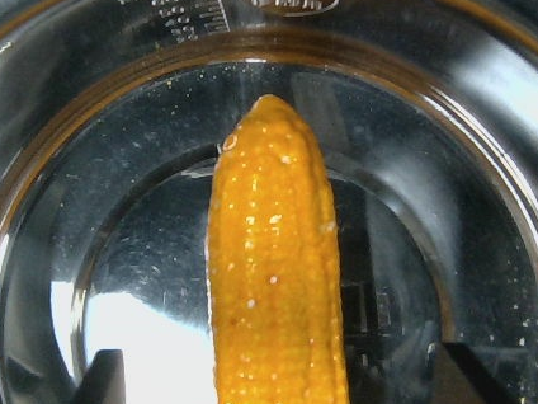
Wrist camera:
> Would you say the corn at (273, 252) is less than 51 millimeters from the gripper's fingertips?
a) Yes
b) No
a)
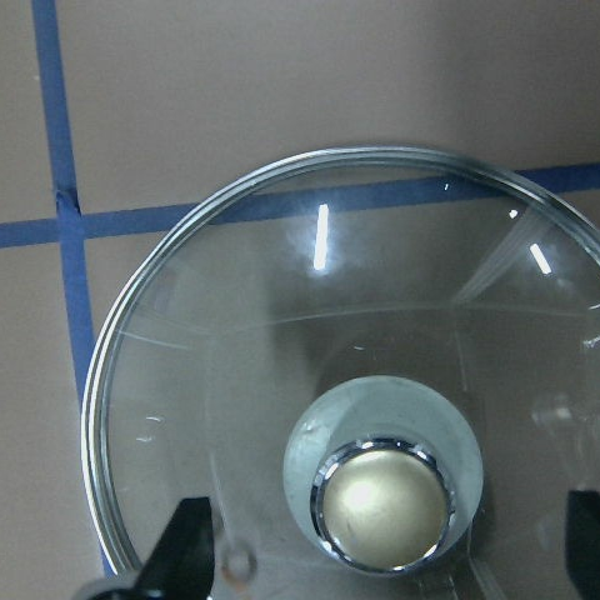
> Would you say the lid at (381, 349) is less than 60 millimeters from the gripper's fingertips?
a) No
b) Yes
a)
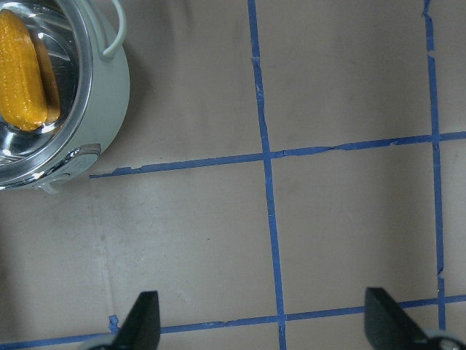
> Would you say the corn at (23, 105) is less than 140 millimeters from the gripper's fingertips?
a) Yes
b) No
b)
